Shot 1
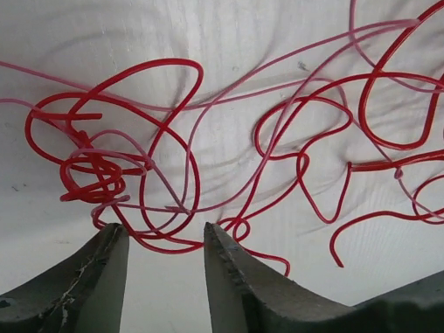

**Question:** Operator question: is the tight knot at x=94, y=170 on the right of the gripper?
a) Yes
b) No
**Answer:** b

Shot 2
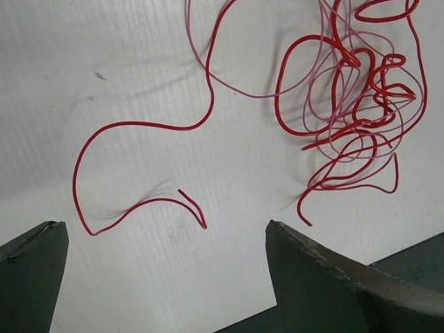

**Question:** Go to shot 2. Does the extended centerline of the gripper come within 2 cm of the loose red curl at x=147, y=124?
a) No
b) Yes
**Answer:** a

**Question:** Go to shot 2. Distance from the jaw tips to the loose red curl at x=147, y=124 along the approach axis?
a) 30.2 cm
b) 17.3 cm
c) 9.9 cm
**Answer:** c

